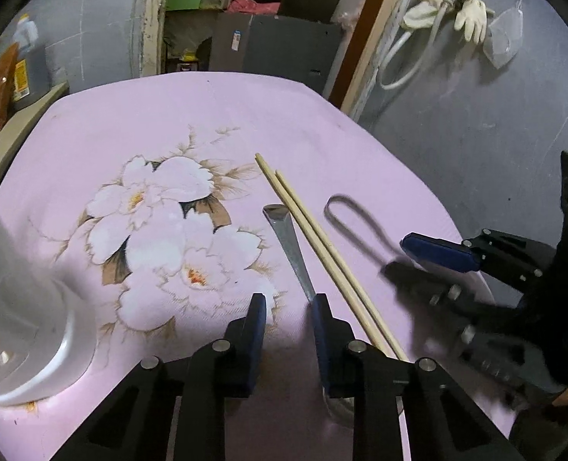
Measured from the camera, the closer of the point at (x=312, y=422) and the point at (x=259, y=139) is the point at (x=312, y=422).
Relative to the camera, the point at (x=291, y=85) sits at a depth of 35 cm.
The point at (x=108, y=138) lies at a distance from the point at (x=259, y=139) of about 16 cm.
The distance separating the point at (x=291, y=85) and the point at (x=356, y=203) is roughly 28 cm.
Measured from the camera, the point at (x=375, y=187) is 21 cm away.
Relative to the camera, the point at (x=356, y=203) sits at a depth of 19 cm.
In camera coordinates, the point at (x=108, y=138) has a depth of 17 cm.
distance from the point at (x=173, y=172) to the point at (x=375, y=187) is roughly 18 cm
